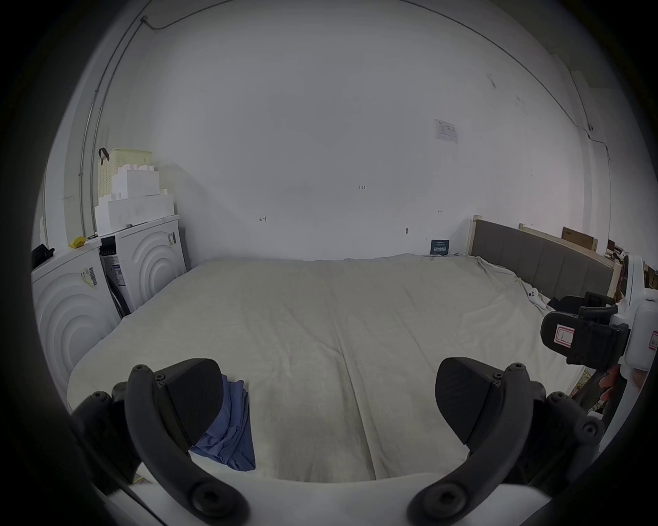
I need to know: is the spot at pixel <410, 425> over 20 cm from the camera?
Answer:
yes
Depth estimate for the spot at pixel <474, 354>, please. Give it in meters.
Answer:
0.425 m
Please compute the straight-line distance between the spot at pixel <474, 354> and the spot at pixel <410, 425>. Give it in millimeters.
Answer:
308 mm
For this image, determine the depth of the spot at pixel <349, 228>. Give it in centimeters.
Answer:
127.2 cm
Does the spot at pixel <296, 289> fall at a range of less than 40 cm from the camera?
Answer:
no
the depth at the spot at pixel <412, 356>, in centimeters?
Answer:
45.4 cm
